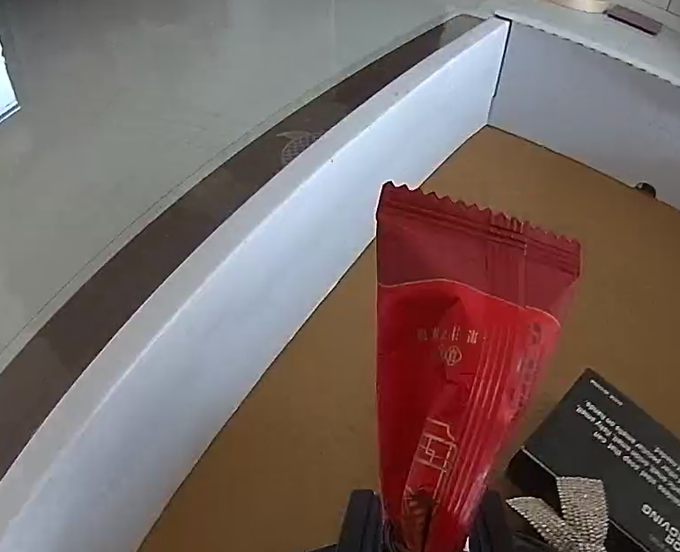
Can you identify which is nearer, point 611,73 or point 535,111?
point 611,73

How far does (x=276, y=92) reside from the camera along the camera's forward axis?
1639 millimetres

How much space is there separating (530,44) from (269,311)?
0.915 ft

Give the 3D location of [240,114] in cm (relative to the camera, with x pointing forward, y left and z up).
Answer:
(156.0, 30.4, 48.8)

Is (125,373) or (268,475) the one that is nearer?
(125,373)

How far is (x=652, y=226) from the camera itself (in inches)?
14.10

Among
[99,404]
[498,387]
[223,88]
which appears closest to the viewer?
[498,387]

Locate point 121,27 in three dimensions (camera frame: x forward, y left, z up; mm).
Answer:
(2141, 1001, 1147)

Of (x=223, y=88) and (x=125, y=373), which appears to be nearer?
(x=125, y=373)

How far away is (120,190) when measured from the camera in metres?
1.34

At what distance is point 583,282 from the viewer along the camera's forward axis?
320 mm

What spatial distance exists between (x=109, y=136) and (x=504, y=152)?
143.3 centimetres

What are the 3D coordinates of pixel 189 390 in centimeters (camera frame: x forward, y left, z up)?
(21.4, 6.2, -4.5)

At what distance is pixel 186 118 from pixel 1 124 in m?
0.79

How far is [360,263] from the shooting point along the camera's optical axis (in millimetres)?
325

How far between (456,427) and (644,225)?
1.125ft

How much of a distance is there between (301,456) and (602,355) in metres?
0.18

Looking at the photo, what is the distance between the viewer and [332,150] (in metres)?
0.24

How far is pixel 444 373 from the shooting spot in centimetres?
9.4

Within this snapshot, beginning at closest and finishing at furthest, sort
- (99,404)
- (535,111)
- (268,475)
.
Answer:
(99,404), (268,475), (535,111)

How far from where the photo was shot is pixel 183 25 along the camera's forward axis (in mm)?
2069

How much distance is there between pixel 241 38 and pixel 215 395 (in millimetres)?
1987

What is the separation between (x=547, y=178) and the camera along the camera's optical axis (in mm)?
389
